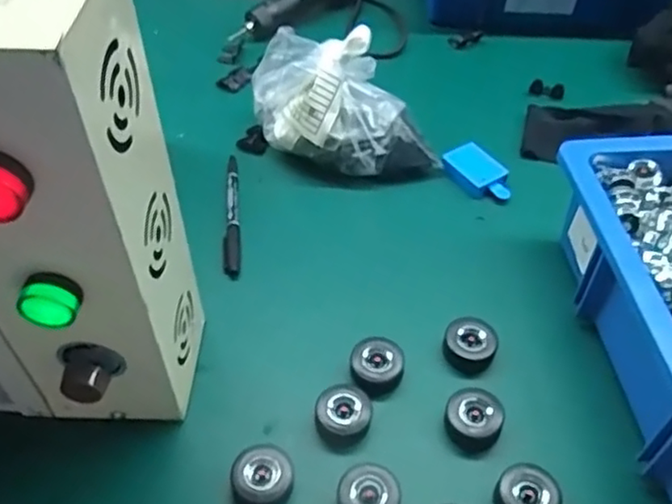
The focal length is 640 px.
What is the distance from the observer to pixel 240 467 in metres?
0.394

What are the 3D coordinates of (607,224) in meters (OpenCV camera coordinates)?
(0.182, -0.019, 0.431)

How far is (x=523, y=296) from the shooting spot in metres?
0.509

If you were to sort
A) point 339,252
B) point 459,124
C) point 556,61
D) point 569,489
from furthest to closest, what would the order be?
point 556,61 → point 459,124 → point 339,252 → point 569,489

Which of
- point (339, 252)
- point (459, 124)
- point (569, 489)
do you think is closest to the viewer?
point (569, 489)

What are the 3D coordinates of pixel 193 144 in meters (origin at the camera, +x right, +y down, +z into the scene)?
(-0.135, -0.101, 0.611)

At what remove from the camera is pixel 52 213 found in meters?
0.324

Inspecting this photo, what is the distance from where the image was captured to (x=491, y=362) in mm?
464

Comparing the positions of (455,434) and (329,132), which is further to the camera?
(329,132)

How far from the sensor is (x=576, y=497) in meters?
0.405

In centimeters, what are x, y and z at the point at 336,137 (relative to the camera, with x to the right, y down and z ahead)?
(0.0, -10.0, 56.4)

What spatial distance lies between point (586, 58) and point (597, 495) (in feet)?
1.651

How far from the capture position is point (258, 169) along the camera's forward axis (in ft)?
1.968

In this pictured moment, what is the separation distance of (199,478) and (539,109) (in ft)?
1.551

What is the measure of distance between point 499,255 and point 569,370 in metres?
0.112

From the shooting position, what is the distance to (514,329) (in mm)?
488

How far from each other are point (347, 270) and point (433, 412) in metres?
0.141

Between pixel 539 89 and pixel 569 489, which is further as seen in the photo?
pixel 539 89

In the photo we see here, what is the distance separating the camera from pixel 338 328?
0.500m

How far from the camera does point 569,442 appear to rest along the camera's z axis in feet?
1.412

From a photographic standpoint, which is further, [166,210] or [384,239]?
[384,239]

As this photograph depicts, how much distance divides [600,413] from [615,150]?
19.3 centimetres

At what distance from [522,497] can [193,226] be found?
0.316 meters
